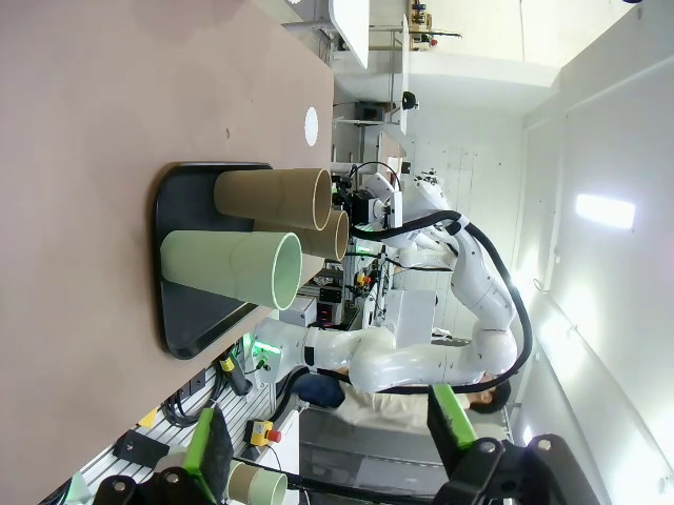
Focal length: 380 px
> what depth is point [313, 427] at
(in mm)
I'd say 3385 millimetres.
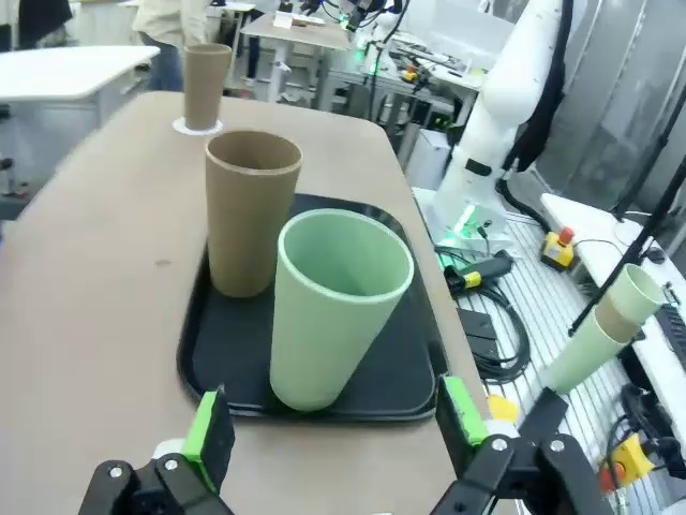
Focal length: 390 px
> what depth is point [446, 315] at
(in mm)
I'd say 449 millimetres.
